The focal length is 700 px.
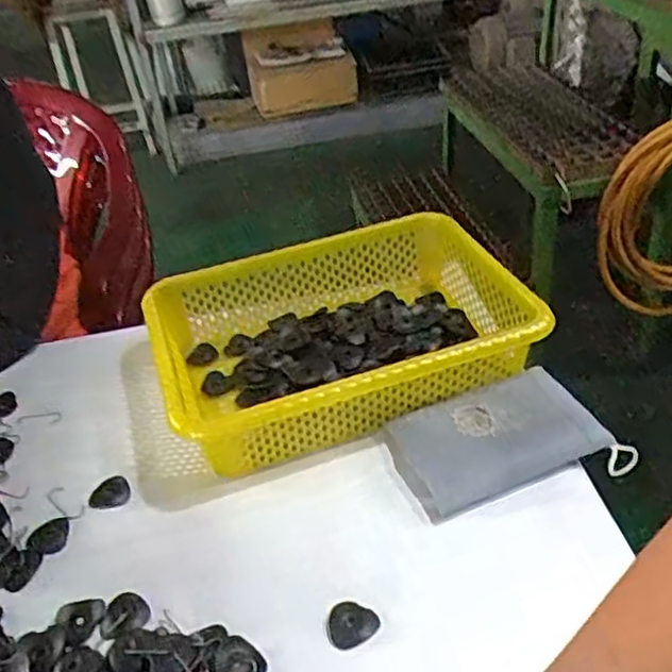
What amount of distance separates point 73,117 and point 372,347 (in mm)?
685

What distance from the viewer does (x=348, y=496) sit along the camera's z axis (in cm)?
61.1

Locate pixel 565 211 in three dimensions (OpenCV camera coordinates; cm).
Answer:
(42.6, -23.2, 130.6)

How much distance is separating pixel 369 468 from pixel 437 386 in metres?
0.097

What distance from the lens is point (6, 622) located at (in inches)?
20.94

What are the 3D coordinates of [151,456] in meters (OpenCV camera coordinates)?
(-0.174, 0.114, 0.662)

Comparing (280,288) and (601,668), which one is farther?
(280,288)

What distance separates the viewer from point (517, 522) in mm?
578

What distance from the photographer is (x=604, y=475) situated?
1.947ft

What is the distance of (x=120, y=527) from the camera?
602mm

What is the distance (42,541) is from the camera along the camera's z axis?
0.597 metres

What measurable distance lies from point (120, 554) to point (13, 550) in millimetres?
93

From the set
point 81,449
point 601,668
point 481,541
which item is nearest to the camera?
point 601,668

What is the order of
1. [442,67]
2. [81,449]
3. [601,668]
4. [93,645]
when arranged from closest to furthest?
[601,668]
[93,645]
[81,449]
[442,67]

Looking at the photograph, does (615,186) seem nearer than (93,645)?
No

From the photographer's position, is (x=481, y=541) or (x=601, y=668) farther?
(x=481, y=541)

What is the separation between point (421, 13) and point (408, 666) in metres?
2.142

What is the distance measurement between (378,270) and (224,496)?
333 mm

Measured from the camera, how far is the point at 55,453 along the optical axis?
0.676 m

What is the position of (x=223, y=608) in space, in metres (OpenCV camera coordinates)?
(-0.083, 0.203, 0.523)

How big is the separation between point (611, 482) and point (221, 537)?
33.1cm

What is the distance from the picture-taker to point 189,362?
0.768 m

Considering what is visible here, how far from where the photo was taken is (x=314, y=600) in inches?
20.89
